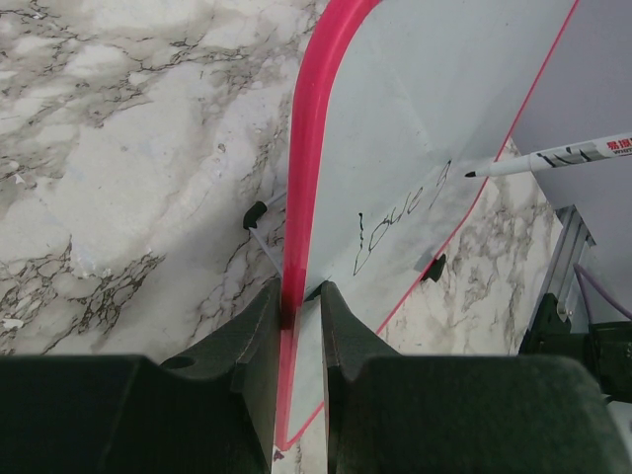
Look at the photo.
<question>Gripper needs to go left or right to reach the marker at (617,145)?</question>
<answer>right</answer>
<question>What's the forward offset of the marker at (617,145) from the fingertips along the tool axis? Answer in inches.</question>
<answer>2.5 in</answer>
